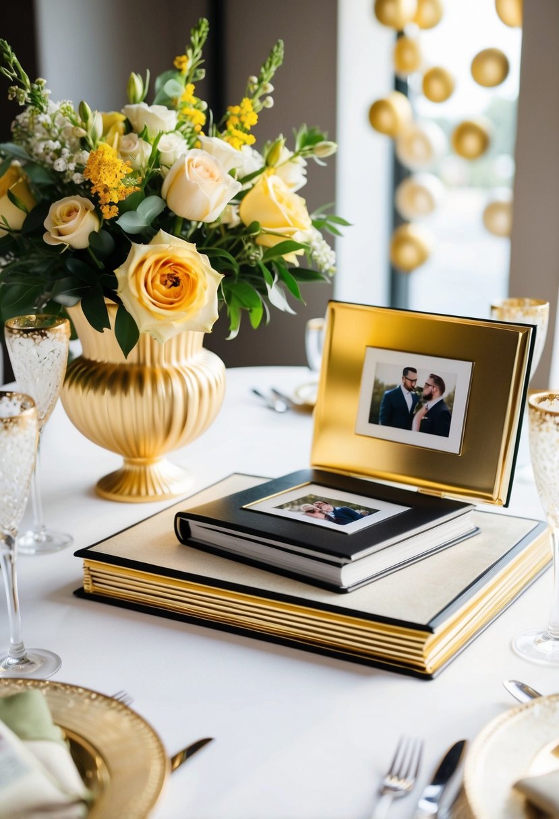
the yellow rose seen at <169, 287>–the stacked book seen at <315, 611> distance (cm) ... 32
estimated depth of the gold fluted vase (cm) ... 127
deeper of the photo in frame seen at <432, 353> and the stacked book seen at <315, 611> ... photo in frame
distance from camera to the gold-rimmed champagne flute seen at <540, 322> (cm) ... 137
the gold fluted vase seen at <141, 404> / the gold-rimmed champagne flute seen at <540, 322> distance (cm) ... 41
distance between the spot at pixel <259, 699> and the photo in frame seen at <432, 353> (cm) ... 37
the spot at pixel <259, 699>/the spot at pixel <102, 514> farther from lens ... spot at pixel <102, 514>
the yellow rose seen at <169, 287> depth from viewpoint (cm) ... 118
